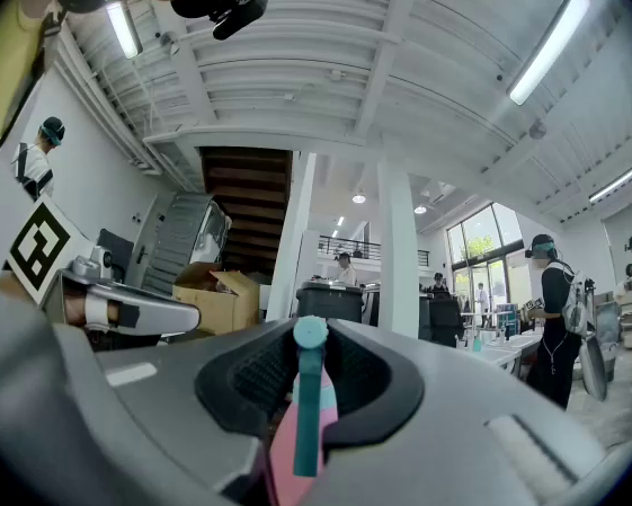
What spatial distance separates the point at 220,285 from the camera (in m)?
1.268

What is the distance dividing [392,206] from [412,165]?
0.758 m

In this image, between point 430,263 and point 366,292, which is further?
point 430,263

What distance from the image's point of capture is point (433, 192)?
496.9cm

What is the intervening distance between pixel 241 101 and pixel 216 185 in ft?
4.159

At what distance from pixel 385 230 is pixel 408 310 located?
2.115 ft

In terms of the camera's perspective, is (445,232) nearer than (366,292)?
No

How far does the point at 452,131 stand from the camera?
124.6cm

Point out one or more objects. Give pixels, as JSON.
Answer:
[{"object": "spray bottle", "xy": [288, 453]}]

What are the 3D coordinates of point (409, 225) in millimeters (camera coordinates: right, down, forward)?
(740, -204, 1234)

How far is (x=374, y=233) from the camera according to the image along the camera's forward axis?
699.7 centimetres

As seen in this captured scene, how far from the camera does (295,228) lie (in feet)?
4.655

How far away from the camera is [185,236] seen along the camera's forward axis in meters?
1.345

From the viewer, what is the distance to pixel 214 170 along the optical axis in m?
1.988

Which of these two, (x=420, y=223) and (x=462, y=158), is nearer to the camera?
(x=462, y=158)

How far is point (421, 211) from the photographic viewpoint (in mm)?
5918

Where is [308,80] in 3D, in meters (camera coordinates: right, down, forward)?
(-0.065, -1.507, 1.065)

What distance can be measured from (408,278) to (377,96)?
1.457 m
